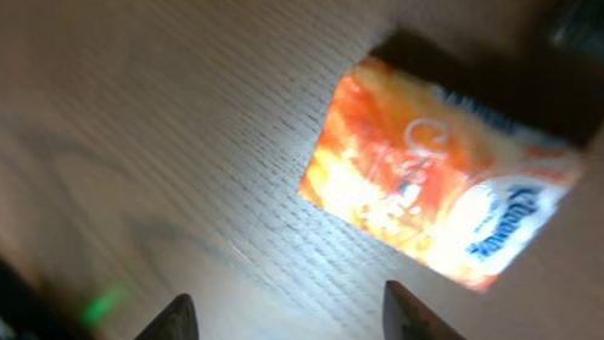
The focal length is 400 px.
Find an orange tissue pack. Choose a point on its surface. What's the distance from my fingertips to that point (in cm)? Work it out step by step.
Where the fingertips would meet: pixel (277, 320), depth: about 9.5 cm
Orange tissue pack: pixel (442, 177), depth: about 11.8 cm
Forward = object depth - fingertip depth = 11.8 - 9.5 = 2.3 cm
Right of the fingertips: about 5.0 cm
Down from the fingertips: about -3.4 cm
Straight-line distance = sqrt(forward^2 + right^2 + down^2) = sqrt(2.3^2 + 5.0^2 + (-3.4)^2) = 6.5 cm
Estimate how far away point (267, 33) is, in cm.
16.0
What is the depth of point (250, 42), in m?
0.165
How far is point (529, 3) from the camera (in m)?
0.118
